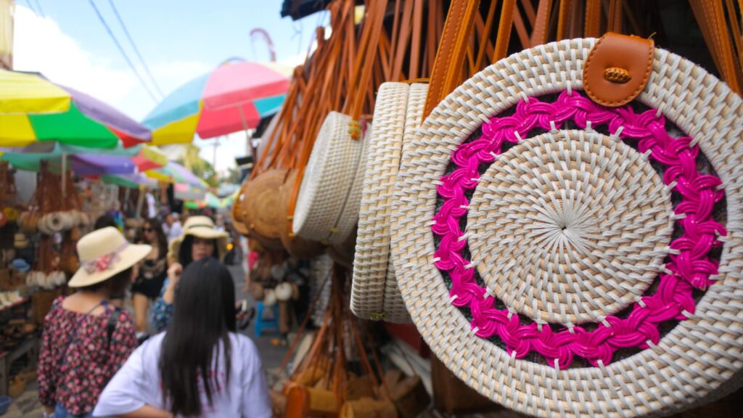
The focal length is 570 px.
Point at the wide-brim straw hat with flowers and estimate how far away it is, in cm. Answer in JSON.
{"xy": [104, 257], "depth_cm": 236.4}
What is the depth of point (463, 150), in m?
0.897
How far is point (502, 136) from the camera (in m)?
0.869
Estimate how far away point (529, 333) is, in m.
0.839
